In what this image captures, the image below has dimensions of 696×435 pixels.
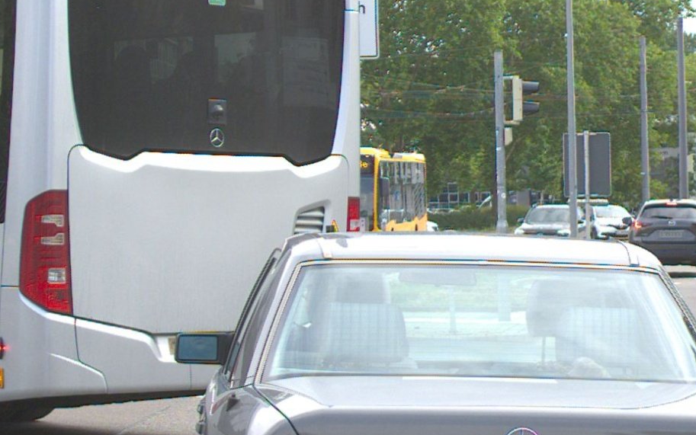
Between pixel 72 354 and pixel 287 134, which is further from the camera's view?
pixel 287 134

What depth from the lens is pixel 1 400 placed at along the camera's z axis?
14.6m

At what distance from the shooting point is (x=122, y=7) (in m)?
14.3

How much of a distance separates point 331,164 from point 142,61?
1.57 metres

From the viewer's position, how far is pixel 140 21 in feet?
47.5

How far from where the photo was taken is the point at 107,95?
14.4 m

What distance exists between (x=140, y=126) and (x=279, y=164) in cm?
99

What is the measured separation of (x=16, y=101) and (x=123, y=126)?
37.1 inches

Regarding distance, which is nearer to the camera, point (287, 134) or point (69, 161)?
point (69, 161)

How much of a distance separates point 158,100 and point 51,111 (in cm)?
66

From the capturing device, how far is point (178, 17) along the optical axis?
1450cm

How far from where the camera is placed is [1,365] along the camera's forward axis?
14.6 m

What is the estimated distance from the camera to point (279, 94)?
1514 centimetres

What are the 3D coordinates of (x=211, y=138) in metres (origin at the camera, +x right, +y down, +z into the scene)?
(-0.77, -0.45, 14.73)

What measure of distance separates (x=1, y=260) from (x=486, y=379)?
7652 mm

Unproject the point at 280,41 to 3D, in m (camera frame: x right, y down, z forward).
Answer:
(-0.39, -1.01, 15.11)

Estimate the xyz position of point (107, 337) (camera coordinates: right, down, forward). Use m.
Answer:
(-1.32, 0.65, 14.26)

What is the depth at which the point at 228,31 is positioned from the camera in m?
14.7

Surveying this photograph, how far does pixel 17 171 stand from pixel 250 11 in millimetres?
1644

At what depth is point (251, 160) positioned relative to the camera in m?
15.1
